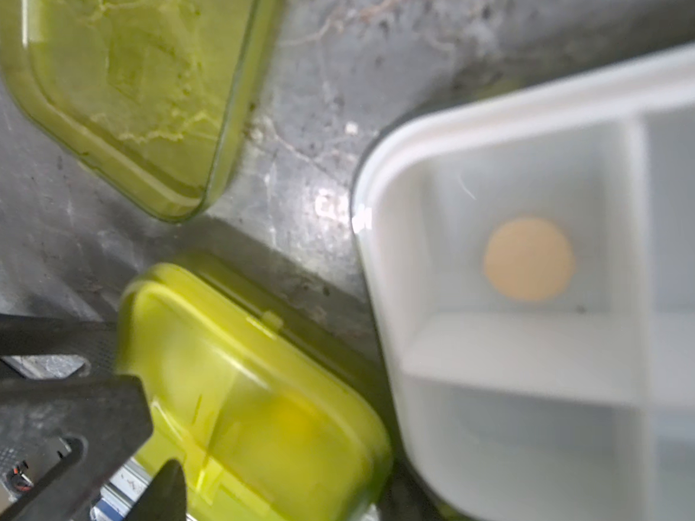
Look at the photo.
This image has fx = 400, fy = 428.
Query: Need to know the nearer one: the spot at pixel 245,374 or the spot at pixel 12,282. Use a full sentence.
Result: Between the spot at pixel 245,374 and the spot at pixel 12,282, the one closer to the camera is the spot at pixel 245,374.
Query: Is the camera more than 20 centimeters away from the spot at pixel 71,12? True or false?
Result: False.
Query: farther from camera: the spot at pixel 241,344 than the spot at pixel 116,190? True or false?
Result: False.
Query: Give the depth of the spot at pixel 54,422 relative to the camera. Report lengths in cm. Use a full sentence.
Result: The distance between the lens and the spot at pixel 54,422 is 7.3 centimeters.
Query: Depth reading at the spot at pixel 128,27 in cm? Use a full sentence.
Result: The range from the camera to the spot at pixel 128,27 is 8.1 centimeters.
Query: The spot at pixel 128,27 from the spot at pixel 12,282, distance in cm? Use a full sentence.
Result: Measured point to point, the spot at pixel 128,27 and the spot at pixel 12,282 are 12.7 centimeters apart.
